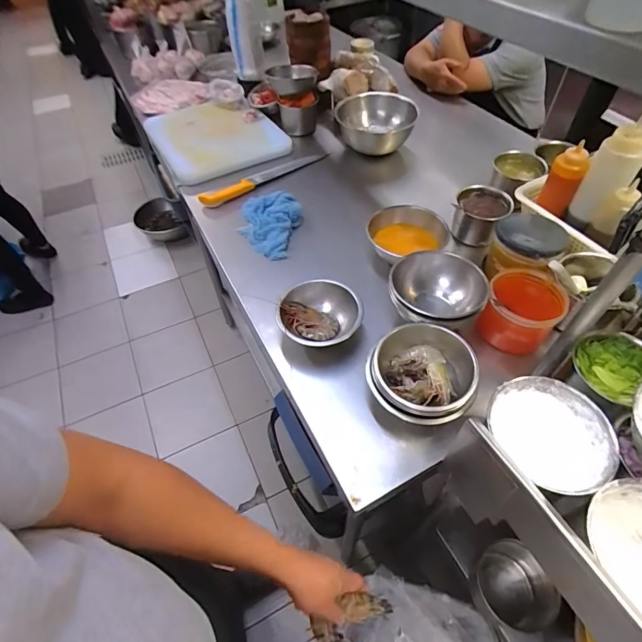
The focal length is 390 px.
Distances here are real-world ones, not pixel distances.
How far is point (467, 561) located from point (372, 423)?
15.03 inches

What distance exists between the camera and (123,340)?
1.723m

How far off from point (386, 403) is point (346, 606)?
11.12 inches

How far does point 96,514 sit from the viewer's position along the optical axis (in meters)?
0.366

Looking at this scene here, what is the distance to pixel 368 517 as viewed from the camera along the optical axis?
112.3 centimetres

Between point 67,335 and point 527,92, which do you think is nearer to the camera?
point 527,92

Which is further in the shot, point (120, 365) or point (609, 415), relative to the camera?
point (120, 365)

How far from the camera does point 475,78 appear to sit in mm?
1374

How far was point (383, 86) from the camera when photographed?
111.2 cm

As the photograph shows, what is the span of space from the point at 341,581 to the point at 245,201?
2.642 feet

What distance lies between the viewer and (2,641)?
19.6 centimetres

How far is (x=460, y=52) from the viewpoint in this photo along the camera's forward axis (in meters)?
1.230

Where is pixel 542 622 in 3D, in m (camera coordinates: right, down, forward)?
(0.366, 0.497, 0.649)

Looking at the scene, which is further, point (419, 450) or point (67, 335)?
point (67, 335)

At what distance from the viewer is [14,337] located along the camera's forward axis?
176.9 cm

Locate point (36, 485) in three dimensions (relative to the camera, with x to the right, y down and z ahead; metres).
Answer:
(-0.215, 0.125, 0.297)

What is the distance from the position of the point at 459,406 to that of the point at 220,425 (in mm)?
1127

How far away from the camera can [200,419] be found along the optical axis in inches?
59.97

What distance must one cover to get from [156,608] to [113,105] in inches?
109.18

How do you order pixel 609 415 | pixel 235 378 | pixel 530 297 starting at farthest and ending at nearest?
pixel 235 378
pixel 530 297
pixel 609 415

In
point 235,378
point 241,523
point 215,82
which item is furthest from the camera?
point 235,378

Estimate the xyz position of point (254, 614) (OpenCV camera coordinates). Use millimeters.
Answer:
(-193, 852, 1142)

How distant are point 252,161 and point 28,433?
36.99 inches
